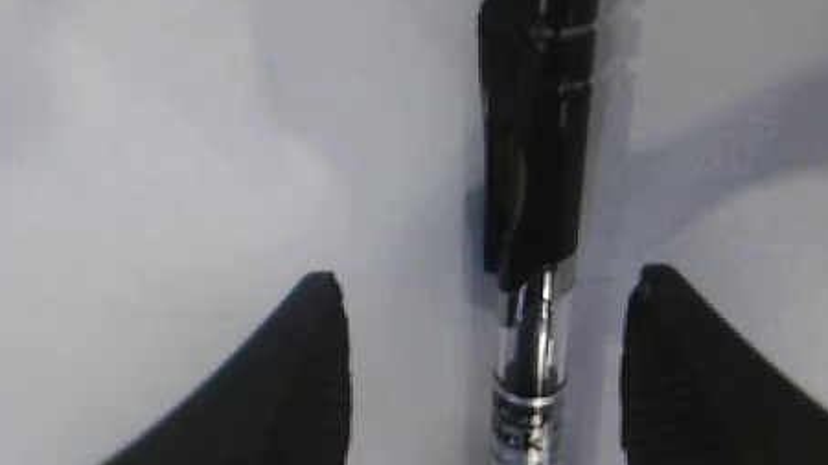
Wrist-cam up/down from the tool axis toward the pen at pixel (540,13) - Up.
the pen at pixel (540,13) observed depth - 11.6 cm.
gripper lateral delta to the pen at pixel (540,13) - Right: 0.8 cm.
